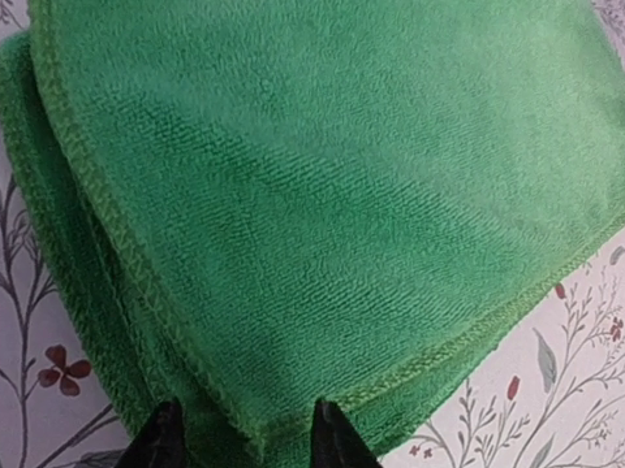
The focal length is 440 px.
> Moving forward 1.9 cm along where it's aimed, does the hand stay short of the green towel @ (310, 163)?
yes
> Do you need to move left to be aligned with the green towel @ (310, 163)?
no
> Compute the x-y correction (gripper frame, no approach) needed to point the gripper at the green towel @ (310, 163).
right by 1.6 cm, up by 4.6 cm
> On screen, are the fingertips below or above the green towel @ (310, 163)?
below
